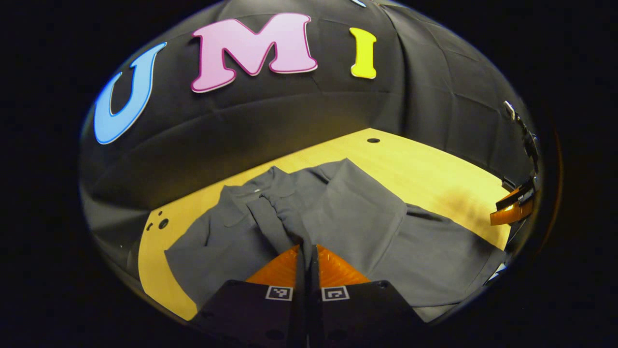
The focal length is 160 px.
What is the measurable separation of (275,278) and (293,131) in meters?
0.483

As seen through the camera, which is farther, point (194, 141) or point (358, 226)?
point (194, 141)

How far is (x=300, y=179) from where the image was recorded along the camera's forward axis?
1.243 feet

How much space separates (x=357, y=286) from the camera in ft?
0.203

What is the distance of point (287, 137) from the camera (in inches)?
19.53

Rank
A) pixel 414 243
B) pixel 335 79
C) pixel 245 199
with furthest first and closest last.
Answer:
pixel 335 79
pixel 245 199
pixel 414 243

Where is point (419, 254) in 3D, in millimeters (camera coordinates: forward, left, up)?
(151, -159, -126)

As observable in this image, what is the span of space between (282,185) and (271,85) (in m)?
0.310

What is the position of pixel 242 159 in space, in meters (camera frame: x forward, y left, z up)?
(0.465, 0.217, 0.068)

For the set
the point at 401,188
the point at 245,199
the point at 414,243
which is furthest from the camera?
the point at 245,199

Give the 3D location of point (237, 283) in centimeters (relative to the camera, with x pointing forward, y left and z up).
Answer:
(6.2, 4.1, -6.9)

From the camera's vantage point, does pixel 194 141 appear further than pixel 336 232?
Yes

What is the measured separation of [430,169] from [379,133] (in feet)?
1.072

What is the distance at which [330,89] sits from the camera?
43.0cm

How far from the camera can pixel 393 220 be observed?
0.205 meters

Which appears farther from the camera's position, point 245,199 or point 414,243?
point 245,199

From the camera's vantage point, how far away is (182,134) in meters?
0.297

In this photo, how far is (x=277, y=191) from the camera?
35.8 cm

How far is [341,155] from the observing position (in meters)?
0.480

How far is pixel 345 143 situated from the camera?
0.547m

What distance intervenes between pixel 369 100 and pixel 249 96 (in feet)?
1.514

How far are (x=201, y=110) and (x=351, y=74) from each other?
0.491 meters

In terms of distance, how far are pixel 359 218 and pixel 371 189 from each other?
73 millimetres
